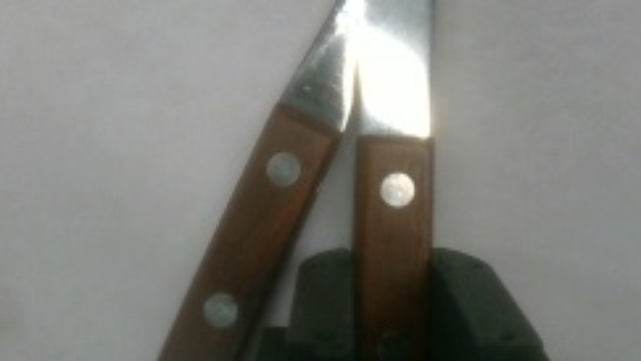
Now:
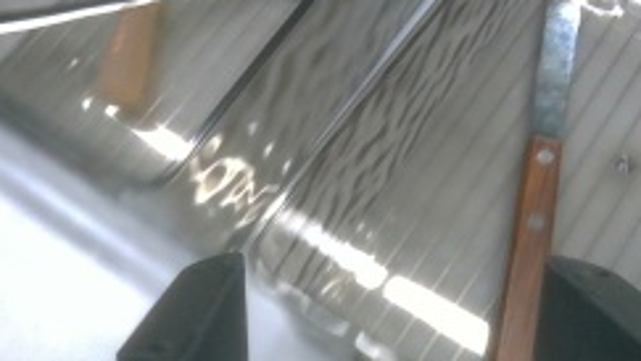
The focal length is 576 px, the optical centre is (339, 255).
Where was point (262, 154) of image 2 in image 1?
out of view
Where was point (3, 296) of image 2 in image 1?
out of view
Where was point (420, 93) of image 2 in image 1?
out of view
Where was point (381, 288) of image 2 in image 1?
out of view
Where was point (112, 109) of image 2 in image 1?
out of view
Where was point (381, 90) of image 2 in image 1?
out of view
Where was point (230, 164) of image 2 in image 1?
out of view
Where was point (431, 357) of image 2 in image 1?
out of view
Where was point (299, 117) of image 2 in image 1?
out of view
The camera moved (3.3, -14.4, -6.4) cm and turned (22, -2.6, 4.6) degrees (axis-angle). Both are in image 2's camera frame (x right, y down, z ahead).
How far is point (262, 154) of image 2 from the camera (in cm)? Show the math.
In image 1: out of view, so can't triangulate
Depth by eye ≈ 19.8 cm
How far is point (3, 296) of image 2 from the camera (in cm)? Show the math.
In image 1: out of view, so can't triangulate
Depth by eye ≈ 22.8 cm
